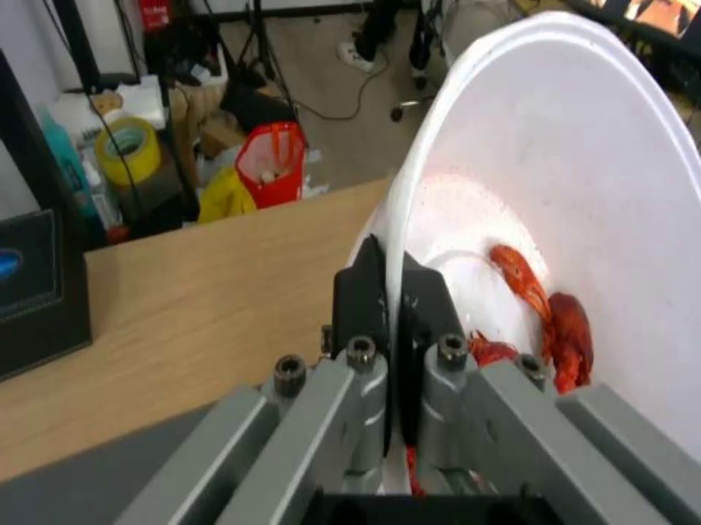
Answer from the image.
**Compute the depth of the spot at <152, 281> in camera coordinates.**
55.7 cm

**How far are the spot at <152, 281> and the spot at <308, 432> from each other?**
57.0 cm

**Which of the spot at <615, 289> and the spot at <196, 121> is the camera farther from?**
The spot at <196, 121>

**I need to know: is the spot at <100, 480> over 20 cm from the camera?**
Yes

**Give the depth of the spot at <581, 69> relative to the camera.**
16.6 cm

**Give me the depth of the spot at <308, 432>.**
7.3 cm

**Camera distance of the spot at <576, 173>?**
20.6 cm

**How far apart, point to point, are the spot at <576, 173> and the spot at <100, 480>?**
53.0 cm

